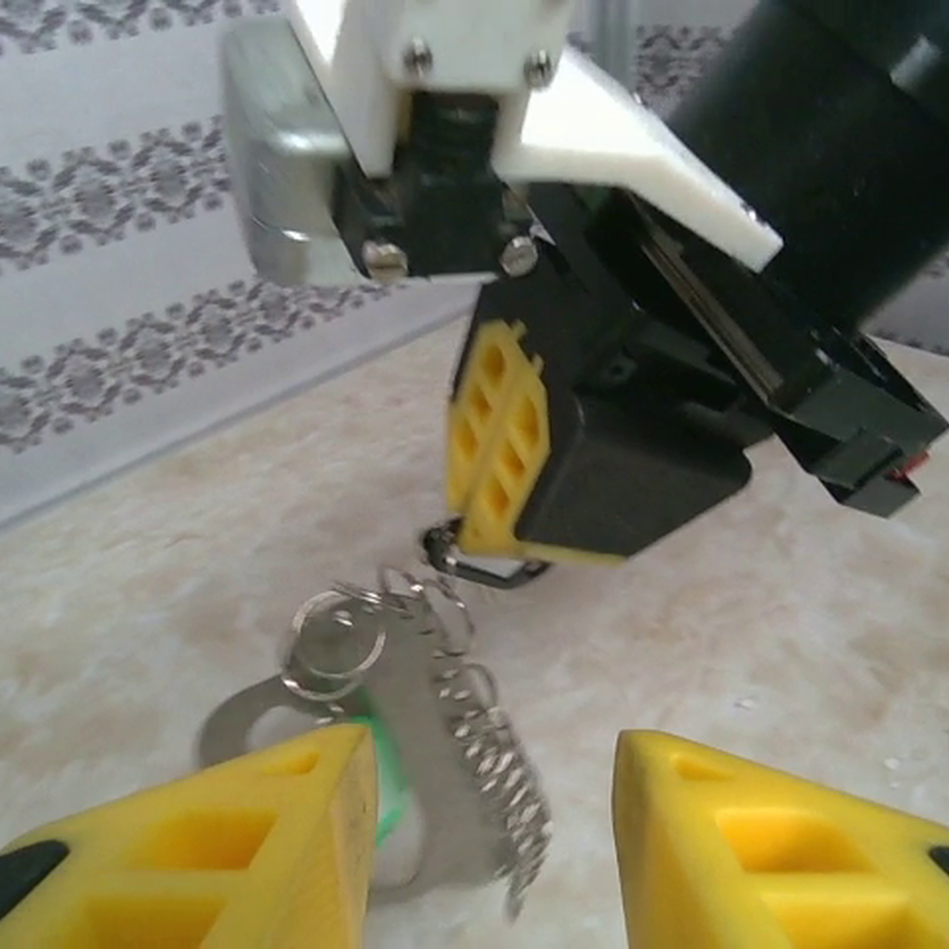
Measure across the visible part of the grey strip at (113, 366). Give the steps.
Physical span ~ 6.4 cm
Opposite edges: (100, 333), (130, 405)
Span in the image = sqrt((130 - 100)**2 + (405 - 333)**2) = 78 px
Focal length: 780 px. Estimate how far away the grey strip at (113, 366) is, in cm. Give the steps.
Distance = focal length * physical span / span in the image = 780 * 6.4 / 78 = 64.0 cm
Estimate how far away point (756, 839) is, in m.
0.07
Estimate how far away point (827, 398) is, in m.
0.12
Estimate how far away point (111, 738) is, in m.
0.43
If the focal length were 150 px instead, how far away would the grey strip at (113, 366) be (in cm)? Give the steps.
Distance = focal length * physical span / span in the image = 150 * 6.4 / 78 = 12.3 cm
